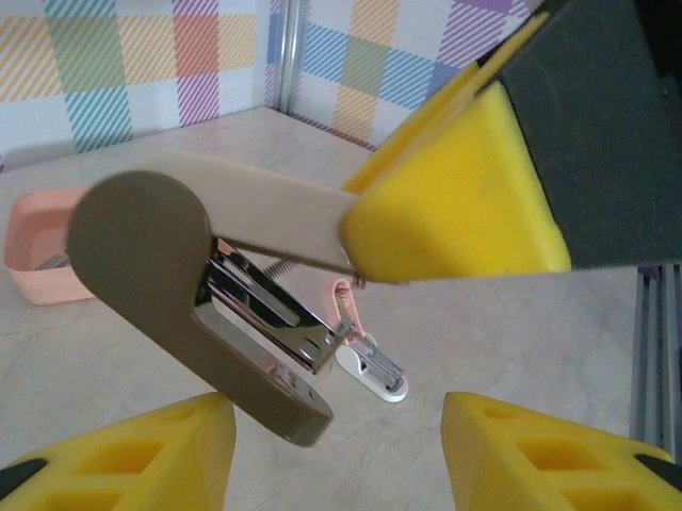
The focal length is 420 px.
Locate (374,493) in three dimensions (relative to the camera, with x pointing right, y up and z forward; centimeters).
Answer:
(2.7, -15.9, 27.8)

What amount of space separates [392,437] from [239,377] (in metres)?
0.269

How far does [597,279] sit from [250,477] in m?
0.494

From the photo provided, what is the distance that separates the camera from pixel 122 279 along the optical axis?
0.075 m

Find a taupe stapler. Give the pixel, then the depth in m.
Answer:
(149, 240), 0.076 m

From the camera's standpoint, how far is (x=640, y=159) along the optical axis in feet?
0.230

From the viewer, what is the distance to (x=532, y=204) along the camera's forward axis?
68mm

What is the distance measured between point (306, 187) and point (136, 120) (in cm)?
64.9

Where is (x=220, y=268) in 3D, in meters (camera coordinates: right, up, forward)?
(-0.023, -0.002, 0.083)

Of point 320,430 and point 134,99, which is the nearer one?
point 320,430

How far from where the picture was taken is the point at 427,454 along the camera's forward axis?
307 millimetres

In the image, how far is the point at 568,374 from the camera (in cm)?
39.7

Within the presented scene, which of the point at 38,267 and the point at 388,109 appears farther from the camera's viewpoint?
the point at 388,109

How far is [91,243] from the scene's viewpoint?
0.075 metres

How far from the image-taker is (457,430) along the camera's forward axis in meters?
0.083

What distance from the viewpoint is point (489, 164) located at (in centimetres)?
6.8

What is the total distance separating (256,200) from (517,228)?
4.7 centimetres

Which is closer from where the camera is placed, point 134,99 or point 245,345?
point 245,345
